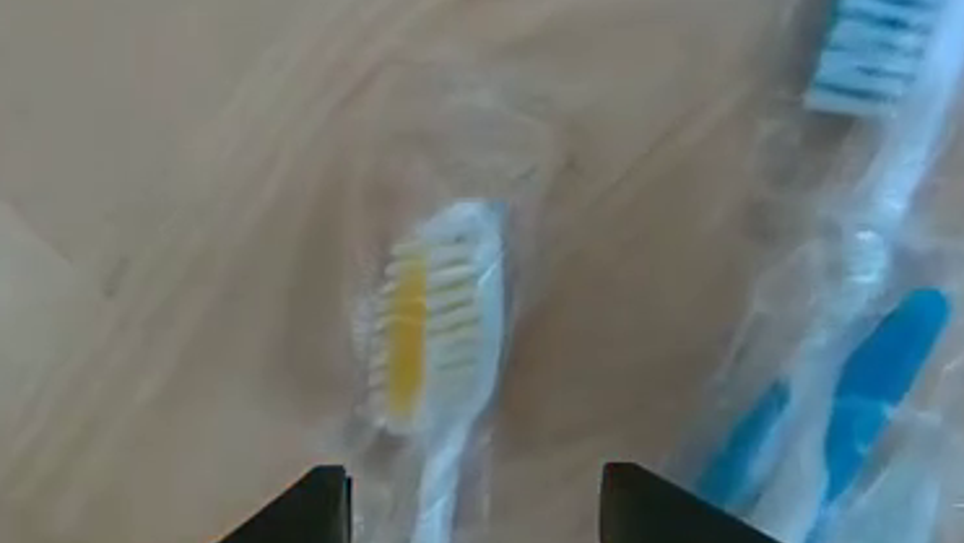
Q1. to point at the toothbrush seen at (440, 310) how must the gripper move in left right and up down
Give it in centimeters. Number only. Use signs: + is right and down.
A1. [-0.3, -1.8]

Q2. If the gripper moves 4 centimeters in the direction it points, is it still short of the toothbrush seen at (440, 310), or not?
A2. no

